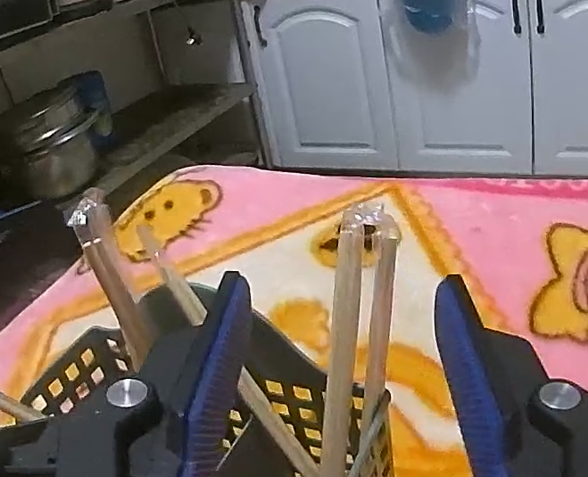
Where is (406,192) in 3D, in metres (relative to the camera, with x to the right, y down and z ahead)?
(0.125, -0.051, 0.602)

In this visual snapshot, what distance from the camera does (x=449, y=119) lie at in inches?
58.88

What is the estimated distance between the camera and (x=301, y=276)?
0.504m

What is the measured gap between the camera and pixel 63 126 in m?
1.060

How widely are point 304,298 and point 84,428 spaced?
1.330ft

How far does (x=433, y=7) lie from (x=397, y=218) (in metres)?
0.926

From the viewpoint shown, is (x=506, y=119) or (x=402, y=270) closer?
(x=402, y=270)

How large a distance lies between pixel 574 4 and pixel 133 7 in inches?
42.89

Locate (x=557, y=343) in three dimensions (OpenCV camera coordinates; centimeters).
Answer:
(18.9, 8.3, 36.3)

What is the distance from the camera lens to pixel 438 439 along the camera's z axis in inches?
12.76

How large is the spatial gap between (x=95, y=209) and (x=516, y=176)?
4.860ft

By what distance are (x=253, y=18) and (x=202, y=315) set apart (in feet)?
4.923

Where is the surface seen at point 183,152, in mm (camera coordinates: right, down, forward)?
(-325, -244, 1568)

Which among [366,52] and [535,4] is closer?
[535,4]

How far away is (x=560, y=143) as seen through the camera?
4.551 feet

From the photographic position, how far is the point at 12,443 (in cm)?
7.7

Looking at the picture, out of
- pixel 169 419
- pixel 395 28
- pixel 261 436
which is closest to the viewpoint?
pixel 169 419

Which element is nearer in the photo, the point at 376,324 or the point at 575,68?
the point at 376,324

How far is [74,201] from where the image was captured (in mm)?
1117

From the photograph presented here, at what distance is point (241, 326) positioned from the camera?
11.4 centimetres

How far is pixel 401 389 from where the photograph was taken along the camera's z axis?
368mm

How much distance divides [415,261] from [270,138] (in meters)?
1.349

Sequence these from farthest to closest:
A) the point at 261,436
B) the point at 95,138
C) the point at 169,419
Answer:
the point at 95,138, the point at 261,436, the point at 169,419
